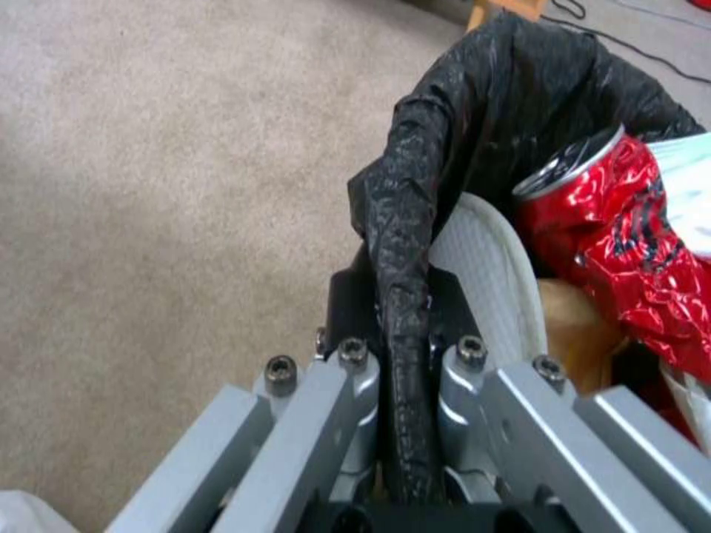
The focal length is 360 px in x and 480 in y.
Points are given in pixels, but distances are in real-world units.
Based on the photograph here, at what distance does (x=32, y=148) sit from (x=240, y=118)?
368 millimetres

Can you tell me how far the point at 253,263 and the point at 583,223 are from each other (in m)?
0.514

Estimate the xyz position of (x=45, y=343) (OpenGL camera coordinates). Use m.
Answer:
(-0.424, -0.084, -0.491)

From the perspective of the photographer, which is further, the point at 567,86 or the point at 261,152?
the point at 261,152

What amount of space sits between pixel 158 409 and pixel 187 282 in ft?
0.507

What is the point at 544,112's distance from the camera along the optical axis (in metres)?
0.173

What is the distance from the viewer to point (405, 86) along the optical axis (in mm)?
917

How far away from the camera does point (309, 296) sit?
0.586 metres

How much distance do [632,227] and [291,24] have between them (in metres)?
0.999

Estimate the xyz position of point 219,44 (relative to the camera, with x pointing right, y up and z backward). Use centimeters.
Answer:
(-33.3, 40.4, -89.0)

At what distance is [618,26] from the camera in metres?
1.306

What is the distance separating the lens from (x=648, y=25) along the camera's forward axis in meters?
1.348

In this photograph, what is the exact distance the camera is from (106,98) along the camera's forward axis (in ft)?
2.435

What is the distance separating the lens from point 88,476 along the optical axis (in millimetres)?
426

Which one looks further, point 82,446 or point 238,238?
point 238,238

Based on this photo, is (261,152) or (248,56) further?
(248,56)

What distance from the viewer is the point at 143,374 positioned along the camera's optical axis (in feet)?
1.606

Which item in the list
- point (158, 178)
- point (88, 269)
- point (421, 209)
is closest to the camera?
point (421, 209)

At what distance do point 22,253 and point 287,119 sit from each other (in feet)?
1.605

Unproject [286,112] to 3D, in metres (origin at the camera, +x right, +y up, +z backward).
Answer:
(-0.150, 0.251, -0.801)

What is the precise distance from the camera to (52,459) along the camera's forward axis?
429 millimetres

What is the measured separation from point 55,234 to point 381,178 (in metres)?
0.658

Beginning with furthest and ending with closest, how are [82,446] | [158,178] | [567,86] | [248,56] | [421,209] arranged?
[248,56], [158,178], [82,446], [567,86], [421,209]
